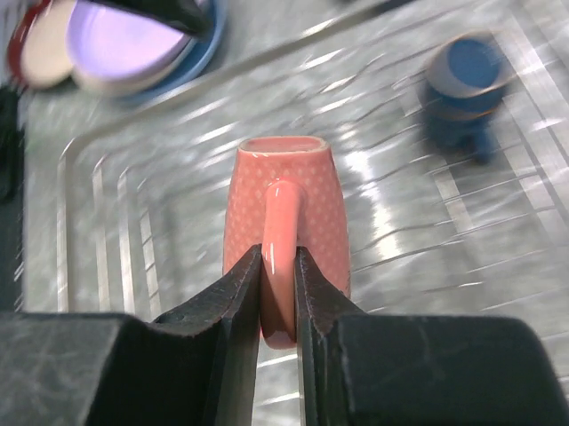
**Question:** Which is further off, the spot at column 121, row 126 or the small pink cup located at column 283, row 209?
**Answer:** spot at column 121, row 126

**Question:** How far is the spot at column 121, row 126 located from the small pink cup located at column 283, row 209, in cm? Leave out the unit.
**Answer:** 41.0

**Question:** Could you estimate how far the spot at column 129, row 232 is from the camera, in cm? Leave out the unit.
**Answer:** 41.8

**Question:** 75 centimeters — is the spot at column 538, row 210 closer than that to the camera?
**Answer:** yes

